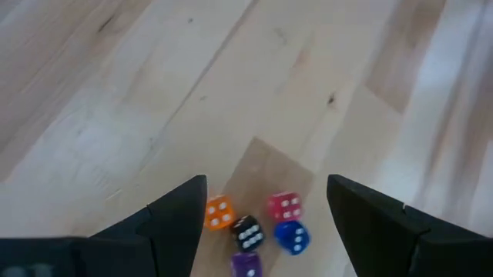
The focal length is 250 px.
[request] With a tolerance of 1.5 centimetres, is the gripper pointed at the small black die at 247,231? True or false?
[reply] False.
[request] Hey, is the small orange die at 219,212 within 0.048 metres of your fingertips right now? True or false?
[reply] True.
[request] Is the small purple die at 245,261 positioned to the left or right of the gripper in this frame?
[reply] Left.
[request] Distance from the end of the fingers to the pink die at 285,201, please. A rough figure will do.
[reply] Roughly 1 inch.
